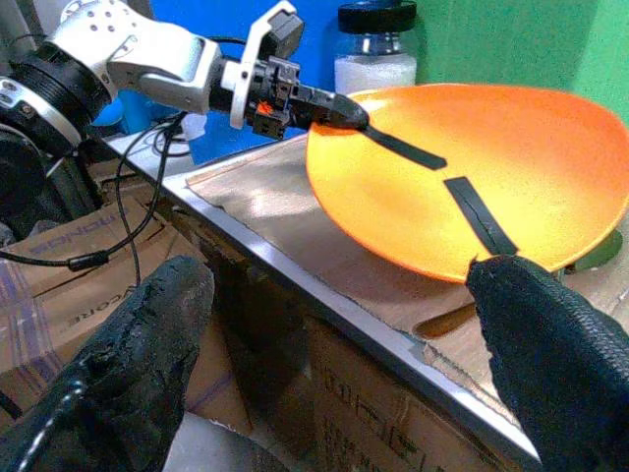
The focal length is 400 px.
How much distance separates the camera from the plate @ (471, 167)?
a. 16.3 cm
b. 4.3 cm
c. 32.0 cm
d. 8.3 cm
c. 32.0 cm
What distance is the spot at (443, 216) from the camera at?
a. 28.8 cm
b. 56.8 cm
a. 28.8 cm
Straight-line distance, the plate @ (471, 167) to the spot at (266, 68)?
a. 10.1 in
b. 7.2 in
b. 7.2 in
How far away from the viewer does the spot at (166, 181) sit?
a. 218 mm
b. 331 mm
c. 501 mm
c. 501 mm
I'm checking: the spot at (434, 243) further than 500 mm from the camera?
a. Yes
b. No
b. No
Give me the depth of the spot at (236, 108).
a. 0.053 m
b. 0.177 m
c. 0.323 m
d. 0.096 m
c. 0.323 m
